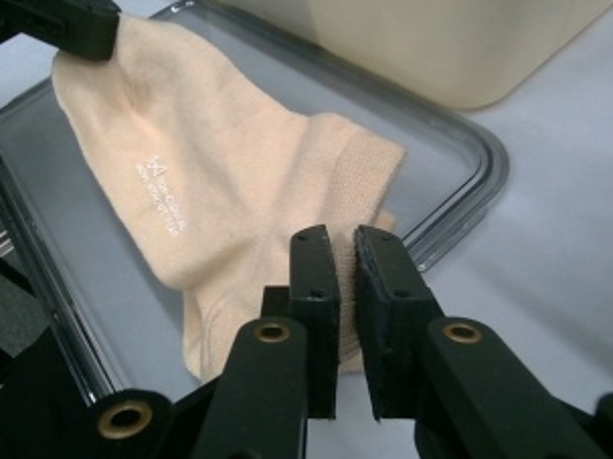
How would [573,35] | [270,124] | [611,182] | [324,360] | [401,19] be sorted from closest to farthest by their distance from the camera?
[324,360] < [270,124] < [611,182] < [401,19] < [573,35]

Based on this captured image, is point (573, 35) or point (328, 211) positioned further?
point (573, 35)

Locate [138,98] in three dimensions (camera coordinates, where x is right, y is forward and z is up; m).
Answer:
(-0.071, 0.185, 0.055)

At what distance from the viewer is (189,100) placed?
16.7 centimetres

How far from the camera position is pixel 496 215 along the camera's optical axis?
0.180m

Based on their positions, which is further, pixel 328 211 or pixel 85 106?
pixel 85 106

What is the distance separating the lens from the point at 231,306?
118 mm

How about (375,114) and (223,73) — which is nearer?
(223,73)

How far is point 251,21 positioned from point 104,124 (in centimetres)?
16.6

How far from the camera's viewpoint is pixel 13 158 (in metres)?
0.281

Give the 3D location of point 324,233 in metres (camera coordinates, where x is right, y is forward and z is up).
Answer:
(0.004, 0.102, -0.001)

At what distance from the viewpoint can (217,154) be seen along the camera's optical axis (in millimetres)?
147

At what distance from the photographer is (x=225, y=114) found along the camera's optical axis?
0.160m

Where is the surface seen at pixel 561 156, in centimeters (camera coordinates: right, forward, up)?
(11.0, 19.0, 3.1)

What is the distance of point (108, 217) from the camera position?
0.230 metres

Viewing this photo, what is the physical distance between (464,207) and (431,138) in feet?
0.147

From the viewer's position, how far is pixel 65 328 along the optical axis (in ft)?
0.630

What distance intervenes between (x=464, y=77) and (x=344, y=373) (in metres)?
0.139

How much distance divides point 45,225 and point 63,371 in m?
0.108

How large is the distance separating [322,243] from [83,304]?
0.152 meters

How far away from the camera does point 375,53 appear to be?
231 millimetres

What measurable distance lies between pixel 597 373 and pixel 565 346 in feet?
0.038

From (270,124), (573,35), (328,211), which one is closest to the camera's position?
(328,211)
